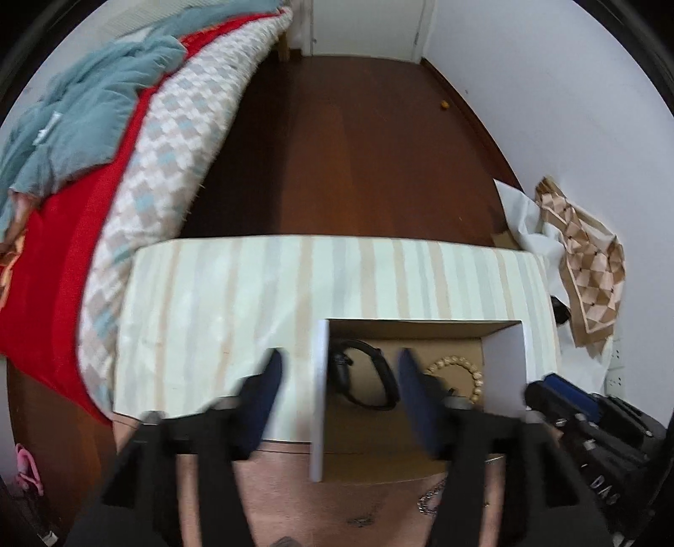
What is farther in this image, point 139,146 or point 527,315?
point 139,146

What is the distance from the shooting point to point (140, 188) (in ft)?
0.887

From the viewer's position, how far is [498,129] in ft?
2.926

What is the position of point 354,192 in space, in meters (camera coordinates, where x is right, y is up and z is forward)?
(0.052, 0.322, 0.849)

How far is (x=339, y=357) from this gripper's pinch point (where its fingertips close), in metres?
0.074

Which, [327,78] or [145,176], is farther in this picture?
[327,78]

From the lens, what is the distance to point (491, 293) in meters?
0.265

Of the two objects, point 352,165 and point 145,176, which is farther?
point 352,165

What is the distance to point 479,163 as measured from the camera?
978 millimetres

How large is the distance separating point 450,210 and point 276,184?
24.92 inches

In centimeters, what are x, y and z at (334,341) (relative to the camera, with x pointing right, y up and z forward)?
(-0.4, -4.6, 21.3)

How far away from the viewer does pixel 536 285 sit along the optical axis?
0.275 m

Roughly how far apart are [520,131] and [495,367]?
110.0 cm

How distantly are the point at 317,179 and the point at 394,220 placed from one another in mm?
309

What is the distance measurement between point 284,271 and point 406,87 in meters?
1.600

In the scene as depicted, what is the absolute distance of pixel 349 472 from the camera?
15.5 centimetres

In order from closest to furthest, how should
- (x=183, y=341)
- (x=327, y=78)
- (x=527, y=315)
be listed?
(x=183, y=341) → (x=527, y=315) → (x=327, y=78)

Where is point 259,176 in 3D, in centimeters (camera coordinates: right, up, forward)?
(-28.9, 40.0, 85.4)

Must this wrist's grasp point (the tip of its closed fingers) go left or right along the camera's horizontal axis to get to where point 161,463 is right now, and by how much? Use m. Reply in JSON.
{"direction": "left", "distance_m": 0.051}

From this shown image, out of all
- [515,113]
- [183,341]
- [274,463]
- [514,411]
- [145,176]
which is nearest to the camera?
[514,411]

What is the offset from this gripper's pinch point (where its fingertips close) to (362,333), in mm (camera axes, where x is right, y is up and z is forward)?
(19, -4, 78)

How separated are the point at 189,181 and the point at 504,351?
465 mm

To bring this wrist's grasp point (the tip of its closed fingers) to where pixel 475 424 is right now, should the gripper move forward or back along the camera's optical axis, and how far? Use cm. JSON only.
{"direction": "back", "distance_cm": 6.6}

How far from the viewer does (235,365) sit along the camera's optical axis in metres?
0.221

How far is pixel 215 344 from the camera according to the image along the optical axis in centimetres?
22.8

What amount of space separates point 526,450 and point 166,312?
305 millimetres

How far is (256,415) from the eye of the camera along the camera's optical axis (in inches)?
3.07
